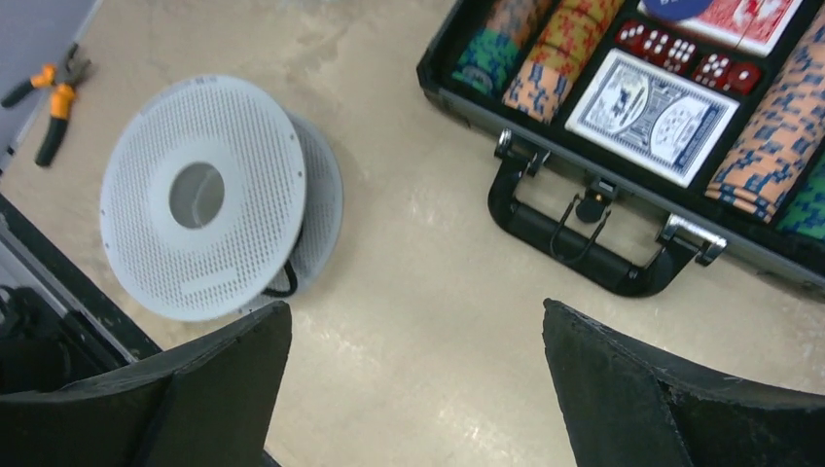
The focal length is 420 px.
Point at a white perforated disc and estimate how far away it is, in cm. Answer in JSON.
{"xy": [198, 242], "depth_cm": 32.9}
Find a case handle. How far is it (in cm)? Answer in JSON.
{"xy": [628, 279], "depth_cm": 28.7}
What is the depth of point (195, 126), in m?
0.34
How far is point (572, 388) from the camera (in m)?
0.12
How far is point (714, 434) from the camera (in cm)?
6.1
